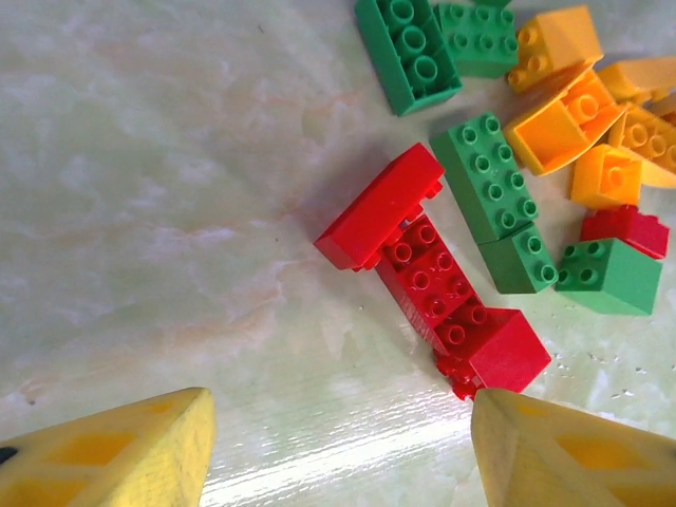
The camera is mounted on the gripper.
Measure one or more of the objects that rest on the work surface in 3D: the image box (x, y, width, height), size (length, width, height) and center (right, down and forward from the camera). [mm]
- green toy brick: [478, 224, 80, 70]; [32, 19, 33]; [95, 4, 221] mm
- green toy brick: [434, 3, 85, 75]; [48, 34, 24]; [74, -117, 231] mm

